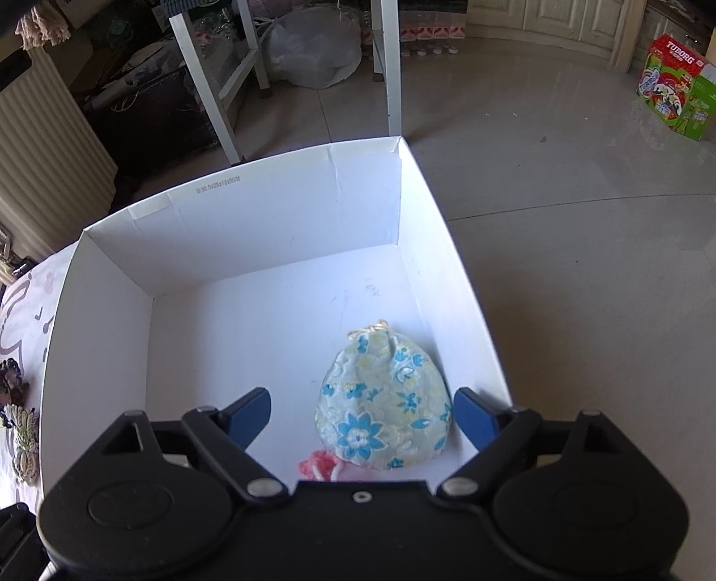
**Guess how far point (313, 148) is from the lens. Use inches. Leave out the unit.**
7.9

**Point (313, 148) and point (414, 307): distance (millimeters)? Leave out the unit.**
145

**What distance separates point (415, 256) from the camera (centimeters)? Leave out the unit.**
24.1

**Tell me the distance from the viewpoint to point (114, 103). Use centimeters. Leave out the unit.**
47.8

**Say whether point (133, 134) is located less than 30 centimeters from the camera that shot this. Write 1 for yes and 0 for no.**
0

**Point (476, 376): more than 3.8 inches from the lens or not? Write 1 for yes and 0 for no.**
1

